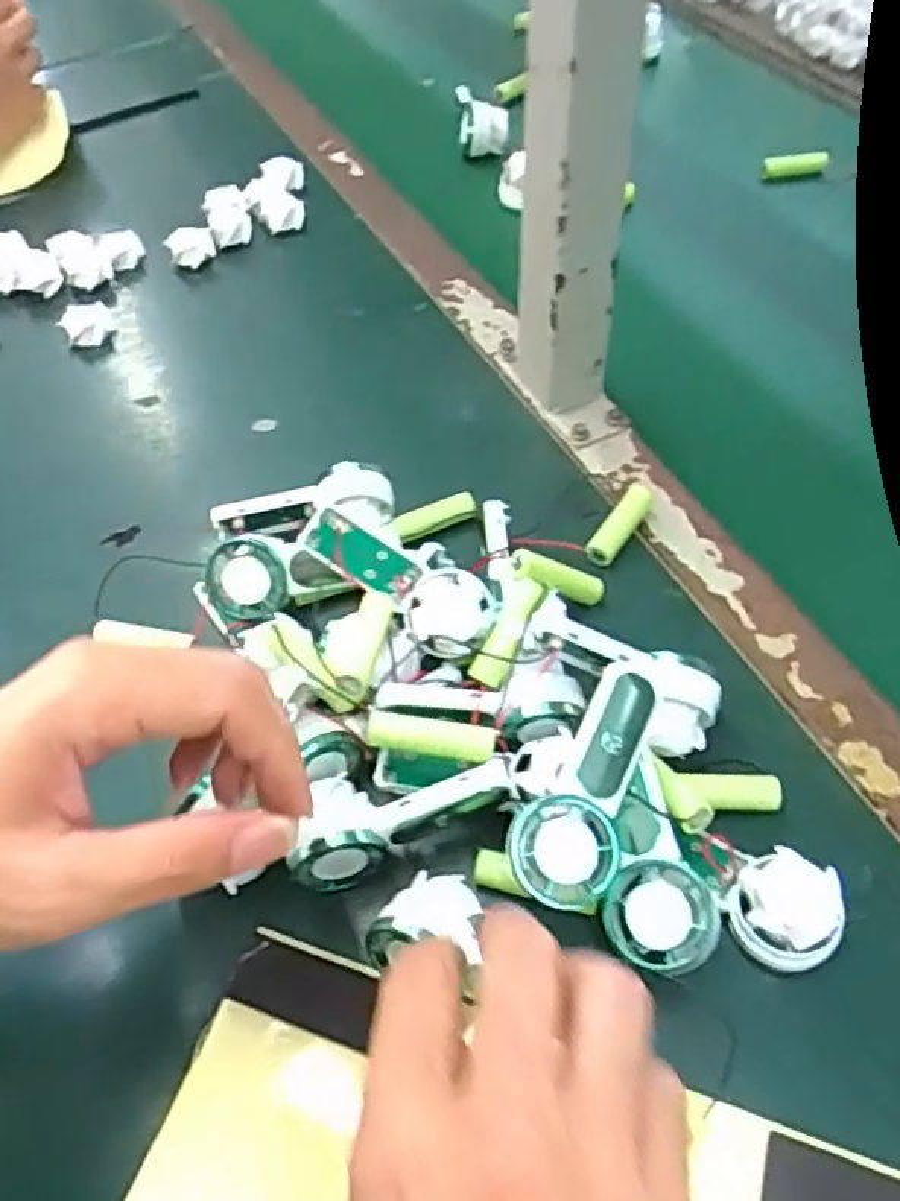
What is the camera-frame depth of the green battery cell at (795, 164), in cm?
70.9
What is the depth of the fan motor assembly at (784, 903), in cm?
34.7
